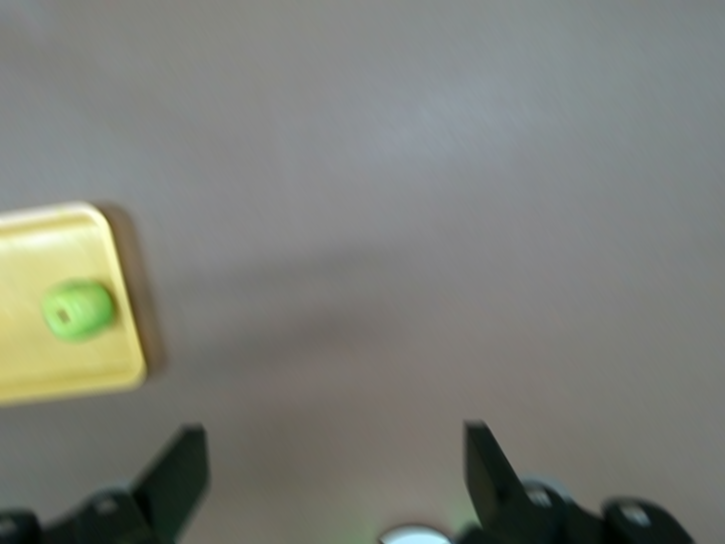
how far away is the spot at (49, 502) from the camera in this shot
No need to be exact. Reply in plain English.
Around 70 centimetres.

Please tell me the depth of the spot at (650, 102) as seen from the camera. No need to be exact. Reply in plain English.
Depth: 55 centimetres.

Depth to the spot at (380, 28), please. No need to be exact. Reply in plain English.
54 centimetres.

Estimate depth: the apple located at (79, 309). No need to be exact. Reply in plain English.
56 centimetres.

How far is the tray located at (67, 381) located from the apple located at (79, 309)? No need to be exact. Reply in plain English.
About 15 centimetres, straight-line.

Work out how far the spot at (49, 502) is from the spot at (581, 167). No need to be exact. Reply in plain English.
It's about 95 centimetres.

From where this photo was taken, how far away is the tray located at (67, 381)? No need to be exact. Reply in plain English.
About 64 centimetres.

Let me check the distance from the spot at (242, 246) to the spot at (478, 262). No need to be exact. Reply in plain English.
Around 33 centimetres.

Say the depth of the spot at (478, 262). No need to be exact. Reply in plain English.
Somewhere near 60 centimetres.

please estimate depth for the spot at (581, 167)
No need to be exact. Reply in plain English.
It's about 57 centimetres away.

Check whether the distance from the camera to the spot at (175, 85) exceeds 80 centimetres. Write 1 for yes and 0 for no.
0

